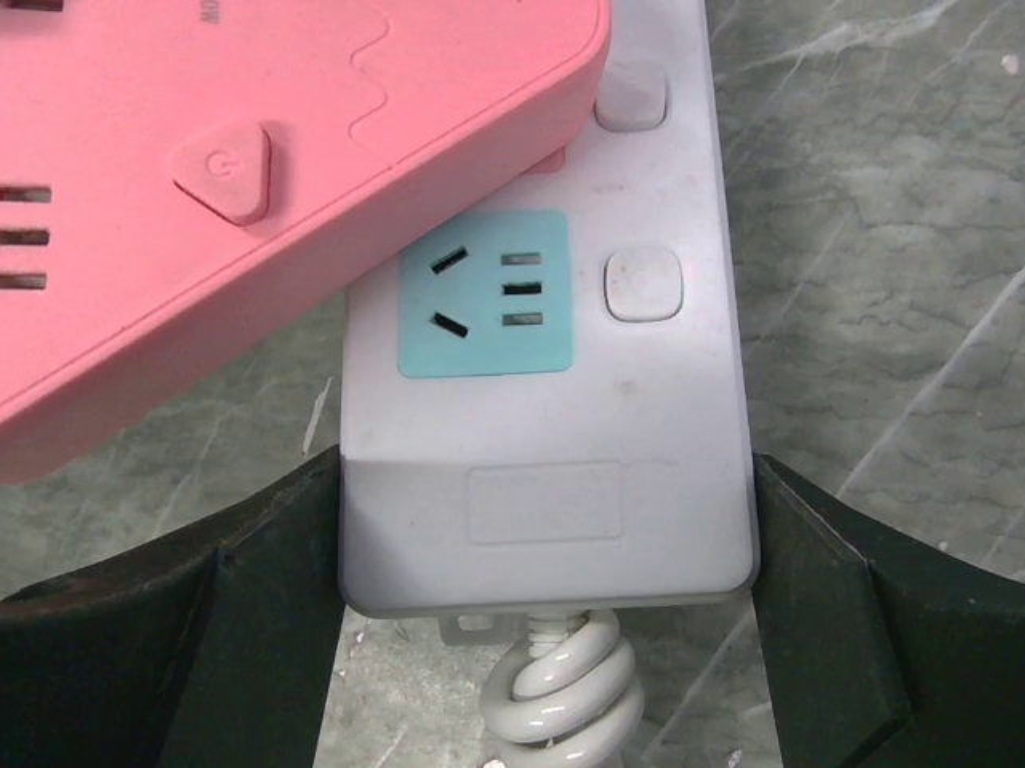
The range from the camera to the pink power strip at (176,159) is 10 cm.
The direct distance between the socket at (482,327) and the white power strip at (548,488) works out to 3 cm.
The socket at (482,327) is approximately 3 cm in width.
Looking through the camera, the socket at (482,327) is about 13 cm away.
